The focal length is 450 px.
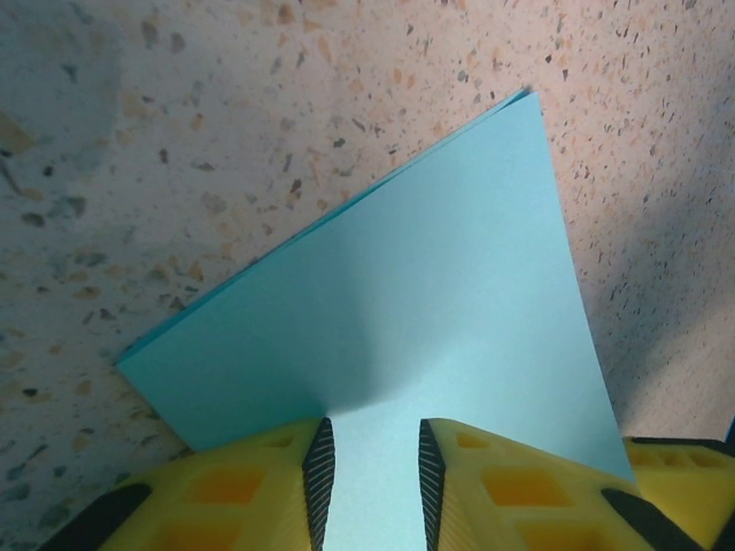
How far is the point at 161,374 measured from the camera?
6.8 centimetres

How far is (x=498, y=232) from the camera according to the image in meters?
0.110

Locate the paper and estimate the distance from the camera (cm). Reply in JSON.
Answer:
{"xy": [414, 299], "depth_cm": 9.8}

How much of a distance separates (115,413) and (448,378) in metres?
0.076

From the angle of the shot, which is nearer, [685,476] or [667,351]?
[685,476]

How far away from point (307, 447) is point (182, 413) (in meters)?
0.021

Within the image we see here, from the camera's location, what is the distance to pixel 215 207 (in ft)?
0.215

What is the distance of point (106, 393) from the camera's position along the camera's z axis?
0.064 metres

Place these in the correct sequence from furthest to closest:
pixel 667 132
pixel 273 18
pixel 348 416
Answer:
pixel 667 132 → pixel 348 416 → pixel 273 18

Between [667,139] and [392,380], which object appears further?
[667,139]

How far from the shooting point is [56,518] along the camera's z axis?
0.212 ft

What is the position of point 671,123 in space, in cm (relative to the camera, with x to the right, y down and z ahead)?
(10.6, -5.3, 15.5)

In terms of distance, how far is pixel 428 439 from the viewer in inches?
3.21

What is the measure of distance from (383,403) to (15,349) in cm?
6.9

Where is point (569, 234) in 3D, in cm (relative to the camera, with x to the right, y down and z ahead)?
(6.0, -1.2, 13.3)

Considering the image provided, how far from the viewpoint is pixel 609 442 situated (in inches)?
7.42

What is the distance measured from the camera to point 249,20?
2.39 inches

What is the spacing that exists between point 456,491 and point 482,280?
60mm
